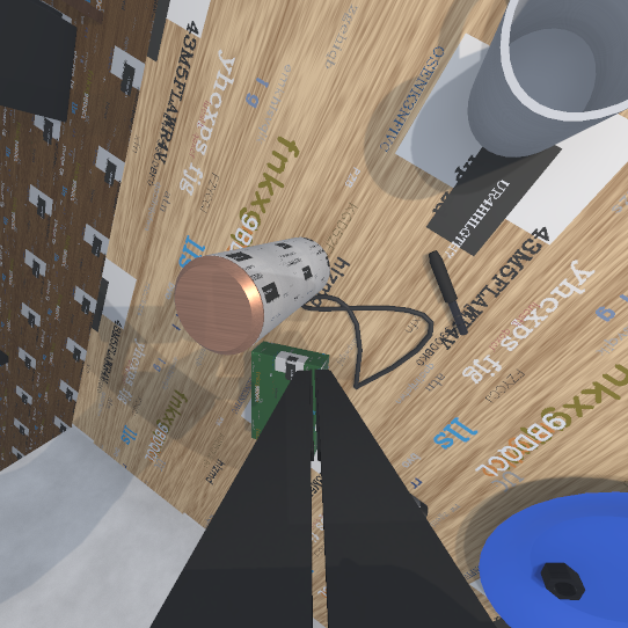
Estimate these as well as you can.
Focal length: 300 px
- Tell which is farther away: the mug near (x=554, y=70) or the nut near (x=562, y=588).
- Looks like the nut.
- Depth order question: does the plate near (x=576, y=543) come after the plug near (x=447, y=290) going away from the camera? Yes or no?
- Yes
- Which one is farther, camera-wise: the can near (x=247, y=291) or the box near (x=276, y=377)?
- Probably the box.
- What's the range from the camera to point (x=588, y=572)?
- I'd say 27.1 cm.
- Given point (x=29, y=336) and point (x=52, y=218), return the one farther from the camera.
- Point (x=29, y=336) lies farther out.
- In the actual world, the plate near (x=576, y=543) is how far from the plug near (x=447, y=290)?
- Somewhere around 26.0 cm.
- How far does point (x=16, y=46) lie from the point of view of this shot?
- Close to 109.3 cm.
